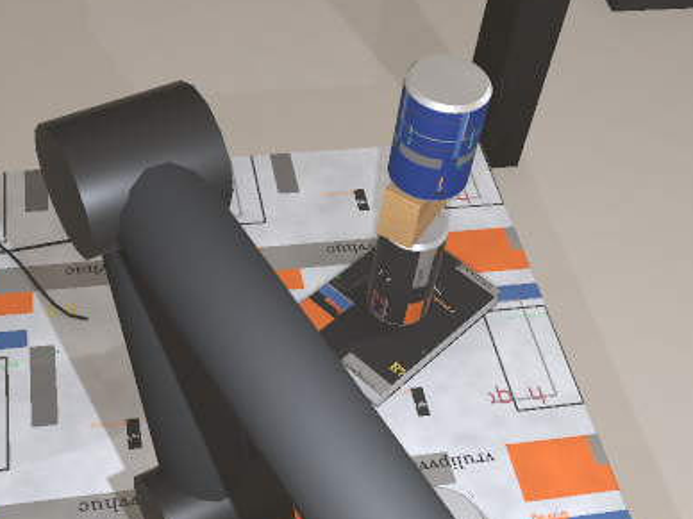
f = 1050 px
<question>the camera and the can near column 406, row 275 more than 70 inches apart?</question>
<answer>nope</answer>
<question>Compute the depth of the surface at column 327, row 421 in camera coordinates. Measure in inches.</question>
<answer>22.5</answer>
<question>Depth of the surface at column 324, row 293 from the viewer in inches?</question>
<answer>43.2</answer>
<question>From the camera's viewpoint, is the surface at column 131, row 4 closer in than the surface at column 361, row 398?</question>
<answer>nope</answer>
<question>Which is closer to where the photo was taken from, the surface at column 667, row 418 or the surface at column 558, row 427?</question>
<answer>surface at column 558, row 427</answer>
